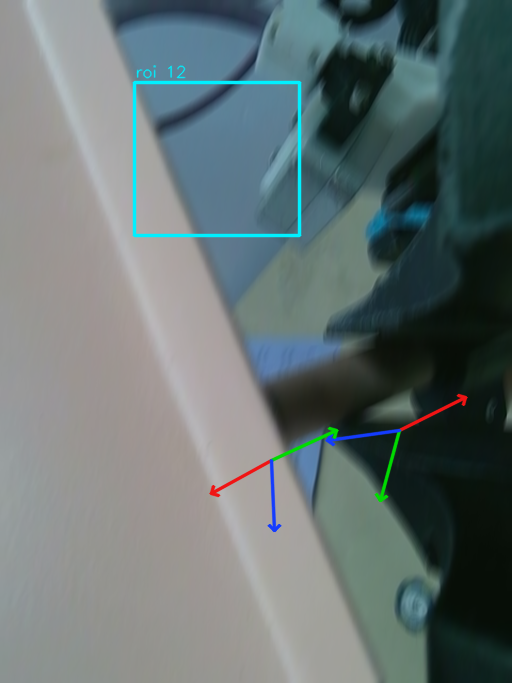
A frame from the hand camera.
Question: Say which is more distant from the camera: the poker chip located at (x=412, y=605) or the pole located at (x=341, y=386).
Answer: The poker chip.

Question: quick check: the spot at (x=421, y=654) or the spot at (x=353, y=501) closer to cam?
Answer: The spot at (x=421, y=654).

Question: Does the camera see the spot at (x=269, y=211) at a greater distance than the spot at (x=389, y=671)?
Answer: No.

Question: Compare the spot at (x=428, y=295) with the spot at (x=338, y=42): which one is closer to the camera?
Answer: The spot at (x=428, y=295).

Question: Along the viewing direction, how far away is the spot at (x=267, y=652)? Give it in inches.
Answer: 3.5 inches.

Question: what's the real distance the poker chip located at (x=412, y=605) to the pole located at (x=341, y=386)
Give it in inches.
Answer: 15.0 inches.

